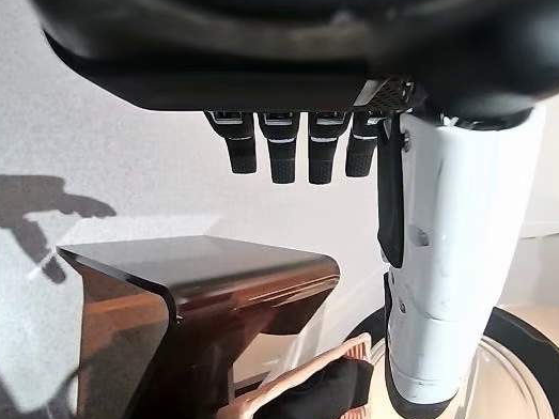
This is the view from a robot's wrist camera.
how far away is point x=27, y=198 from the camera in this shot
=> 55.8 centimeters
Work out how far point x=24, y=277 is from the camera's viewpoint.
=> 54.0 centimeters
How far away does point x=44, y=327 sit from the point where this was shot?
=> 54.7 centimeters
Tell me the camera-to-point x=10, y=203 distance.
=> 54.2 centimeters
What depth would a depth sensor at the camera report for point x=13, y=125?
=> 55.9 centimeters
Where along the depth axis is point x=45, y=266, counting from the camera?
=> 55.9 centimeters
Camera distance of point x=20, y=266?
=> 53.9 centimeters
